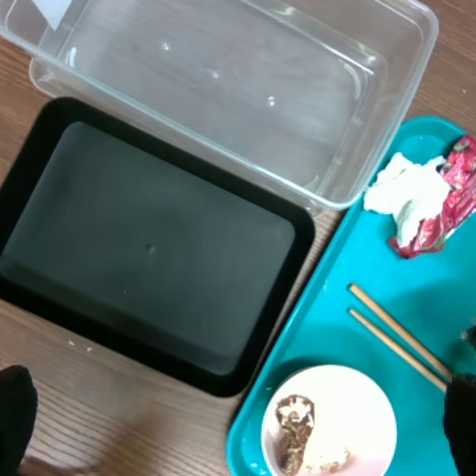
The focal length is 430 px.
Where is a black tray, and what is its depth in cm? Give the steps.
Location: (136, 245)
Opposite edges: (4, 183), (279, 309)
Span in pixels = sqrt((279 - 4)^2 + (309 - 183)^2) = 302 px
Real span ≈ 28.0 cm
Depth = focal length * real span / span in pixels = 430 * 28.0 / 302 = 39.9 cm
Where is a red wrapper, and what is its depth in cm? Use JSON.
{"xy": [471, 172], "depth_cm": 42.2}
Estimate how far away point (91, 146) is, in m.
0.414
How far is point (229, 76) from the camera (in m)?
0.431
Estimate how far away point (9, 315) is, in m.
0.400
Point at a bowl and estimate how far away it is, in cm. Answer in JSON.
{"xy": [353, 410], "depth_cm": 40.0}
